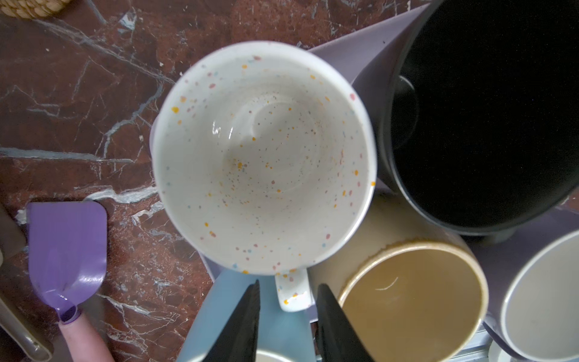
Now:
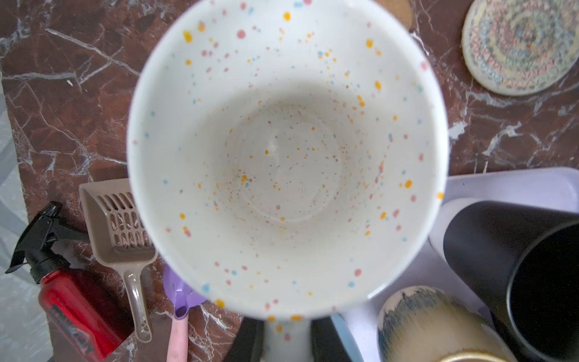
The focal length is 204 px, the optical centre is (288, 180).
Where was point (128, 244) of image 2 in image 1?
out of view
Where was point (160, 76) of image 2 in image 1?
moved
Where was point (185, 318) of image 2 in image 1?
[77, 319]
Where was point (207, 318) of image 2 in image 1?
[122, 309]
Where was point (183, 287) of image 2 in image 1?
[56, 286]
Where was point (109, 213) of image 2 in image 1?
out of view
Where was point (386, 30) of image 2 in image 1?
moved
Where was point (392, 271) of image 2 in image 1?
moved
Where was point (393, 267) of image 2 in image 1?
moved
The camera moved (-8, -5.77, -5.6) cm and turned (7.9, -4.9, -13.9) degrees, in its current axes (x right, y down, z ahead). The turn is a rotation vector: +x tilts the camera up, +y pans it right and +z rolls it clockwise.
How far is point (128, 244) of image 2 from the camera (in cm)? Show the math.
Match in image 1: out of view, so can't triangulate
Depth ≈ 26.8 cm
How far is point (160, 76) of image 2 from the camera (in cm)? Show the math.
Match in image 1: it moved, so can't triangulate
Depth ≈ 5.7 cm
